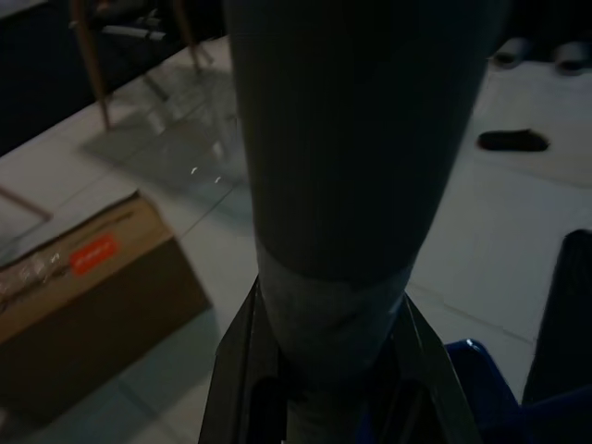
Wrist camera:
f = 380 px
**Question:** The point at (555, 254) or the point at (333, 109), which one's closer?
**Answer:** the point at (333, 109)

**Question:** Is the point at (436, 162) nearer to the point the photo was taken from than the point at (175, 284)? True or false?
**Answer:** true

**Question:** closest to cam between the point at (130, 388) and the point at (260, 325)?
**Answer:** the point at (260, 325)

